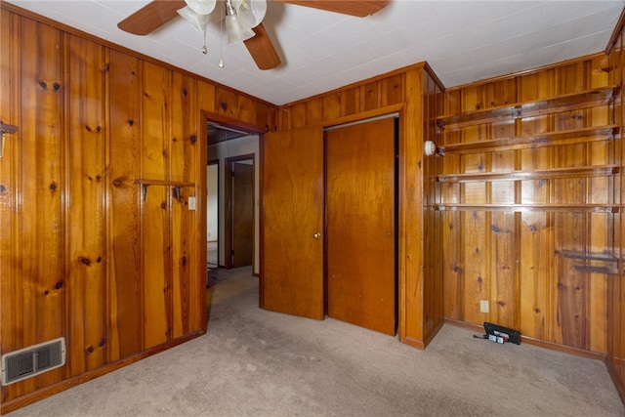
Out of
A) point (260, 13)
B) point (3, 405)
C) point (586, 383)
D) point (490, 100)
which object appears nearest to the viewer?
point (260, 13)

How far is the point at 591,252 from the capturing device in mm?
2258

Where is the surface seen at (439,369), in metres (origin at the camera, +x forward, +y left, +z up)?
(2.08, -0.94, -1.19)

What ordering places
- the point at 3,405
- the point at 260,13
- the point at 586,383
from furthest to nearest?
the point at 586,383, the point at 3,405, the point at 260,13

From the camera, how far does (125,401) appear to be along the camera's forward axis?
5.73ft

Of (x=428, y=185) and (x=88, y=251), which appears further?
(x=428, y=185)

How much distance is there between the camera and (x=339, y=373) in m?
2.04

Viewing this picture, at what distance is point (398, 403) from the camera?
5.68 ft

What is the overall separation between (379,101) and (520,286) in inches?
84.3

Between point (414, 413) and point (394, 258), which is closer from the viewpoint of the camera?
point (414, 413)

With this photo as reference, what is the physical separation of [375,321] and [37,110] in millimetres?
3071

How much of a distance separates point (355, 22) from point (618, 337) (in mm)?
2724

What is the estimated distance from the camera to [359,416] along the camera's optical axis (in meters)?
1.63

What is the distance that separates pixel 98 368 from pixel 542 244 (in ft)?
12.0

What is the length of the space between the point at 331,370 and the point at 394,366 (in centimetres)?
48

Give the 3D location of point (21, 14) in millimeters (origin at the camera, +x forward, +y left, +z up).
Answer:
(1711, 1768, 1182)

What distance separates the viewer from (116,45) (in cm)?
208

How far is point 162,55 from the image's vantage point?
2.24 metres

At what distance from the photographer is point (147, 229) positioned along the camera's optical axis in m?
2.28

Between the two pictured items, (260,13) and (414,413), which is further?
(414,413)

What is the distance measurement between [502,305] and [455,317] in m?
0.45

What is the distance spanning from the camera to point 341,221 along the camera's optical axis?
9.73ft

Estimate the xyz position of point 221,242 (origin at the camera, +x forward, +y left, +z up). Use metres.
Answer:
(5.52, 1.79, -0.67)
